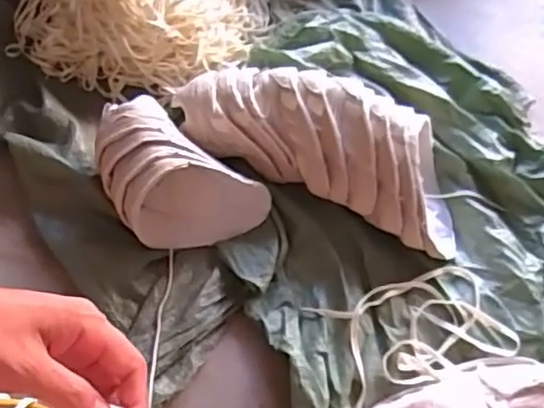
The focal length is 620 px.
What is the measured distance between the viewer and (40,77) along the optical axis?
1.075 metres

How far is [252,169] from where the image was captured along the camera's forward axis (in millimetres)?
1014

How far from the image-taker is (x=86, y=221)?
0.933m

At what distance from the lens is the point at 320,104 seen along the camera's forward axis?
36.60 inches

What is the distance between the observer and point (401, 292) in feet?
3.101

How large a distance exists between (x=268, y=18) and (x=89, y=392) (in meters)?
0.988

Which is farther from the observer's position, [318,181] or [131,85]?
[131,85]

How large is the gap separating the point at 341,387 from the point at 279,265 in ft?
0.620

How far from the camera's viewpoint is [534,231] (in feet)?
3.289

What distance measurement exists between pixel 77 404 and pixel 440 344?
67.8 cm

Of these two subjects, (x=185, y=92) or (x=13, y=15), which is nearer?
(x=185, y=92)

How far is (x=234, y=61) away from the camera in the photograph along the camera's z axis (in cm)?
112.0

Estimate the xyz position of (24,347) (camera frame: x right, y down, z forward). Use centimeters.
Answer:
(-13.4, 7.8, 31.9)

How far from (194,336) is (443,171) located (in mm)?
476

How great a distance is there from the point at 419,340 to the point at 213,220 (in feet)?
1.113

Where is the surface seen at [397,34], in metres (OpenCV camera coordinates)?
(0.216, -0.307, 1.148)

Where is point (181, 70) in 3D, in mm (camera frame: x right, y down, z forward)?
(-166, -240, 1086)

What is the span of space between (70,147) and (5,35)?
30.3cm

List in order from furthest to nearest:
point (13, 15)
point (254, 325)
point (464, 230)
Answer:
point (13, 15) > point (464, 230) > point (254, 325)

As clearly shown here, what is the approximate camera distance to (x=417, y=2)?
128.1 cm

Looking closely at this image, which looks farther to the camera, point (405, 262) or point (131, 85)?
point (131, 85)

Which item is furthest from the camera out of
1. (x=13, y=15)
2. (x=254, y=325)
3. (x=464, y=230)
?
(x=13, y=15)

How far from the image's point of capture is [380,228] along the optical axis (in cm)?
97.1
